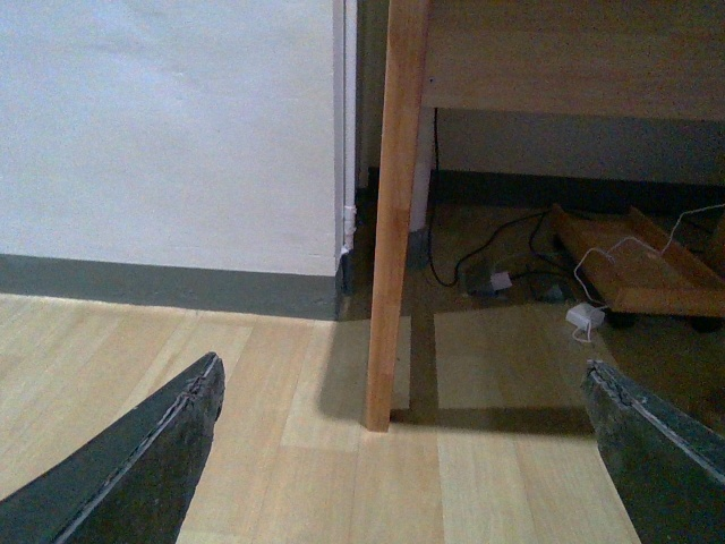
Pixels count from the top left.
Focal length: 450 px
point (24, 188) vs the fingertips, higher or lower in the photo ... higher
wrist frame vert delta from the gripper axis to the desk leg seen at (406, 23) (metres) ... up by 0.066
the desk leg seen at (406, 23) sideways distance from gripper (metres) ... right by 0.033
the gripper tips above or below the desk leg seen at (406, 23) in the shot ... below
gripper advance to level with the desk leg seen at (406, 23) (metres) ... 0.409
